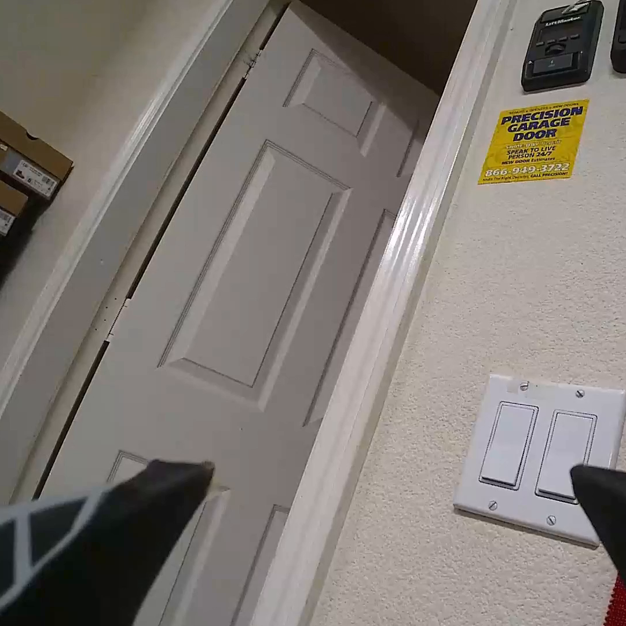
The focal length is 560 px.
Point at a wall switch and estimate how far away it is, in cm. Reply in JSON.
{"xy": [537, 456], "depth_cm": 41.5}
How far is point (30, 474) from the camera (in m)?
1.017
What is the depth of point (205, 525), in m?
1.158
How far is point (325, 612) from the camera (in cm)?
45.3
